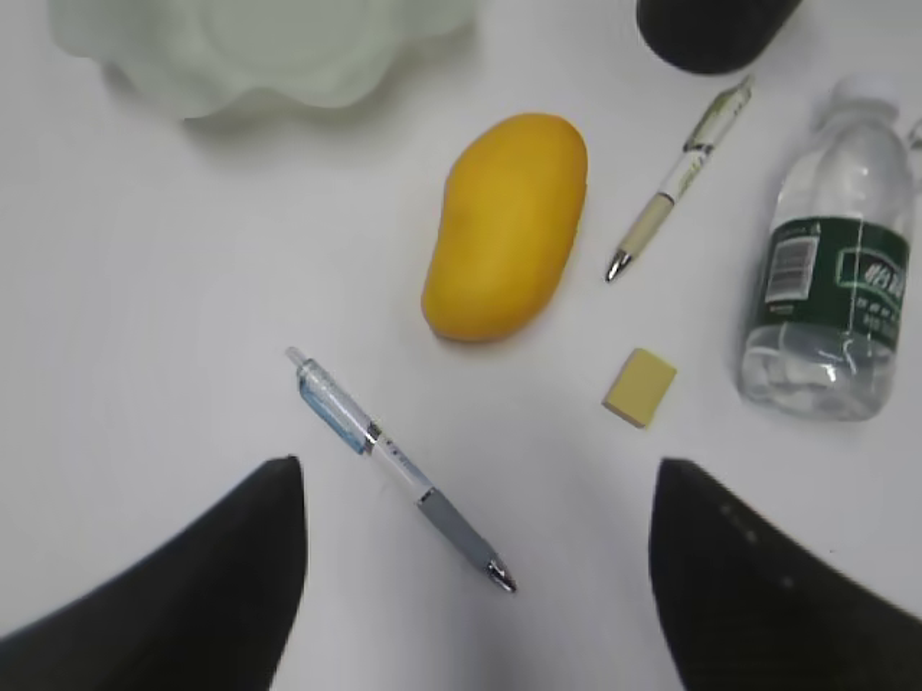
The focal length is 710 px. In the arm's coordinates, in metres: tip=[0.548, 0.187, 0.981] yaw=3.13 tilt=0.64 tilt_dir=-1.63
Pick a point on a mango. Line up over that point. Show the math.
Mango: pixel (507, 223)
Where the gripper would land: (451, 519)
Offset right in the image ≈ 0.022 m
Offset up in the image ≈ 0.123 m
Image right, in the arm's axes = (cos(yaw), sin(yaw)) = (cos(3.13), sin(3.13)) = (-1.000, 0.012)
Image up, in the arm's axes = (-sin(yaw), cos(yaw)) = (-0.012, -1.000)
Move = offset right × image right + offset up × image up = 0.022 × (-1.000, 0.012) + 0.123 × (-0.012, -1.000) = (-0.023, -0.123) m
New position = tip + move = (0.548, 0.187) + (-0.023, -0.123) = (0.525, 0.064) m
Distance to move = √((-0.023)² + (-0.123)²) = 0.125 m
Lined up before the move (within 0.02 m)? 0.125 ≥ 0.02, so no
